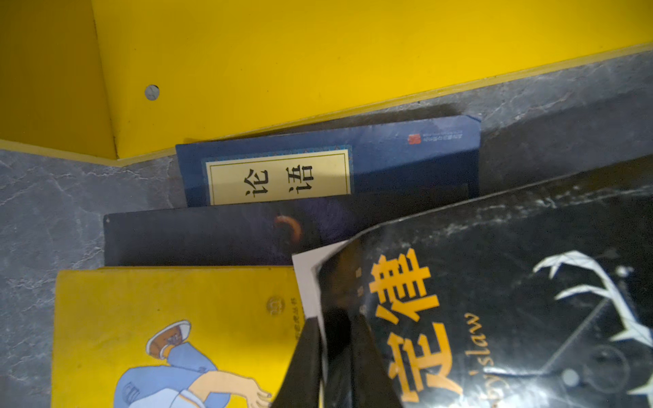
- How far forward of the tool tip is the navy book at pixel x=416, y=155, along the tool axis?
- About 65 millimeters, forward only.
- Distance the end effector must still advance to come level with the yellow book at pixel x=175, y=337?
- Estimated 6 millimeters.
- Figure out the distance from the fingertips to the pale-yellow label at pixel x=304, y=174.
- That's about 79 millimeters.
- How much left-right adjustment before the fingers are lined up with the navy book at pixel x=416, y=155?
- I'd say 49 millimeters to the right.
- In the wrist camera image, what side-to-side and up-down translation aligns the tool tip with the yellow book at pixel x=175, y=337?
- Move the gripper 71 millimeters to the left and 12 millimeters down.
